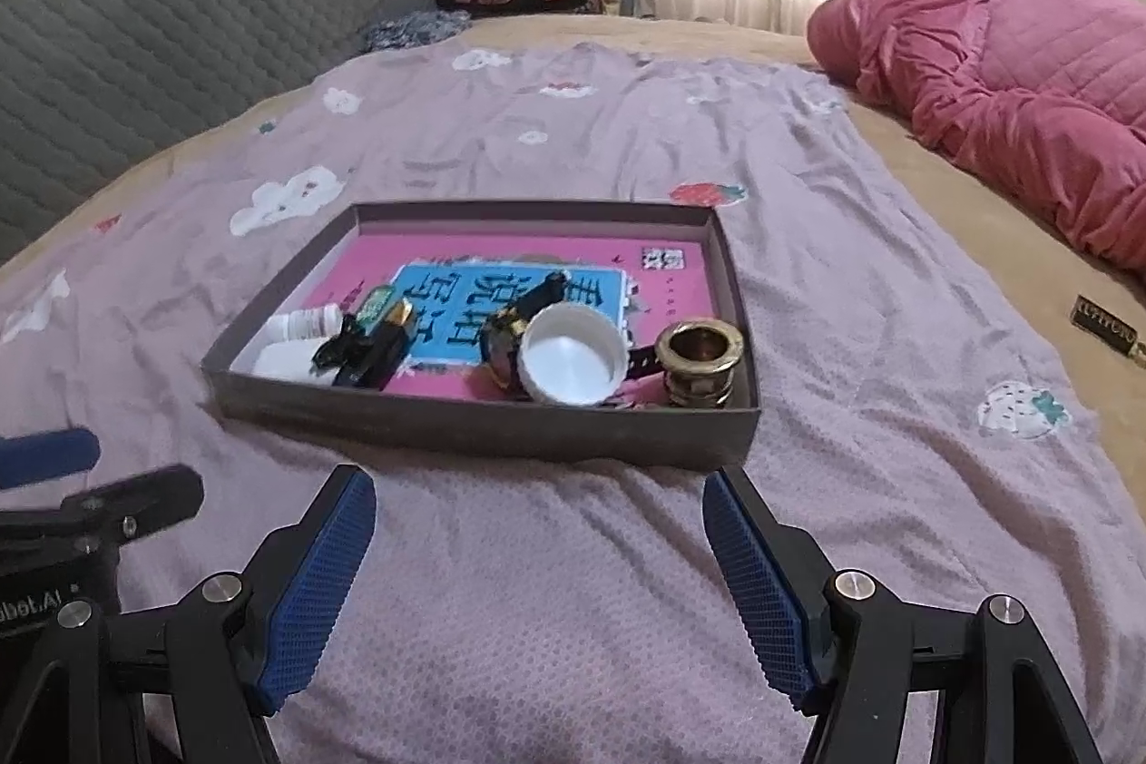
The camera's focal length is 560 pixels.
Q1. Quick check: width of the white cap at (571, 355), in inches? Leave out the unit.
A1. 2.0

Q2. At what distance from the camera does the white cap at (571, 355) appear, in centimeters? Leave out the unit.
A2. 25.9

